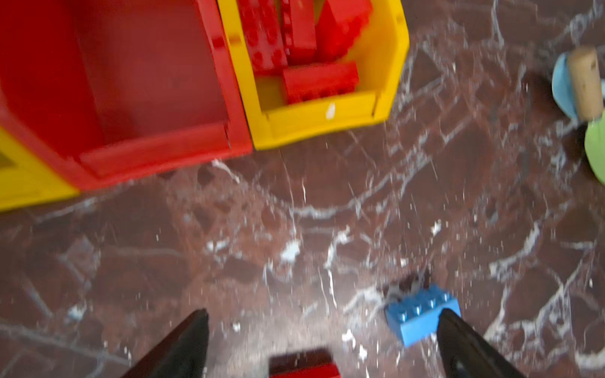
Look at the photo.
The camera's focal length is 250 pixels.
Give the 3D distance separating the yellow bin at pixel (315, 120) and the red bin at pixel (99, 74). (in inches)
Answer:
6.8 inches.
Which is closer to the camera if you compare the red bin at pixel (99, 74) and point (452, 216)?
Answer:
The red bin at pixel (99, 74).
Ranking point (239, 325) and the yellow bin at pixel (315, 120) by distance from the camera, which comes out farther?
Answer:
Point (239, 325).
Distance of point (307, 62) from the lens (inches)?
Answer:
8.8 inches.
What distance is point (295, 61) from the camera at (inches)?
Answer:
8.6 inches.
